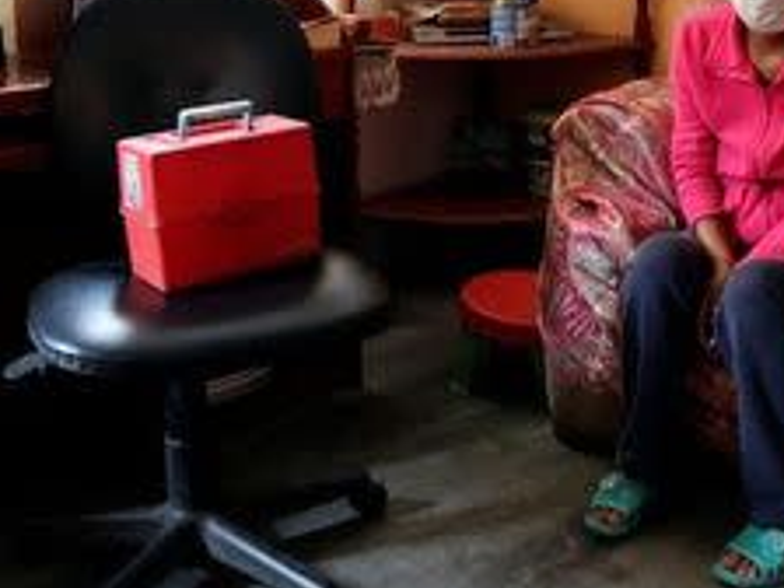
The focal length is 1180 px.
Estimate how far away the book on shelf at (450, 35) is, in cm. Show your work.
Opposite edges: (410, 33), (490, 35)
Real span: about 18.4 cm
Apparent span = sqrt((490 - 410)^2 + (35 - 33)^2) = 80 px
Distance from the camera = focal length * real span / apparent span = 1180 * 18.4 / 80 = 271.4 cm
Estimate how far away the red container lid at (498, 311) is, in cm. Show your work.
Opposite edges: (459, 306), (540, 306)
Real span: about 15.6 cm
Apparent span = 540 - 459 = 81 px
Distance from the camera = focal length * real span / apparent span = 1180 * 15.6 / 81 = 227.3 cm
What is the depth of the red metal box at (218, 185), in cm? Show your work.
Opposite edges: (118, 197), (319, 197)
Real span: about 26.9 cm
Apparent span = 319 - 118 = 201 px
Distance from the camera = focal length * real span / apparent span = 1180 * 26.9 / 201 = 157.9 cm
